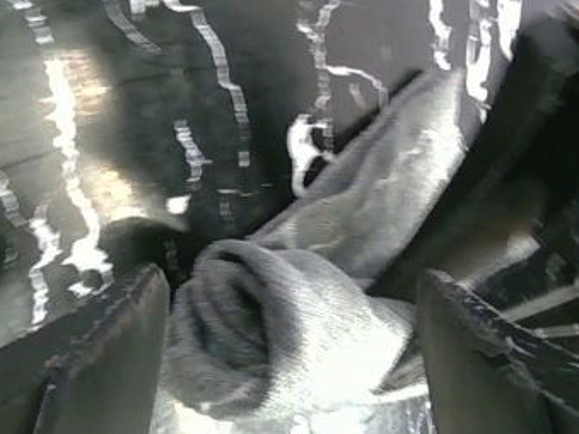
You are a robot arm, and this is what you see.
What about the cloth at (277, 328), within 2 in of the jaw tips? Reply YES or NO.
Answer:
YES
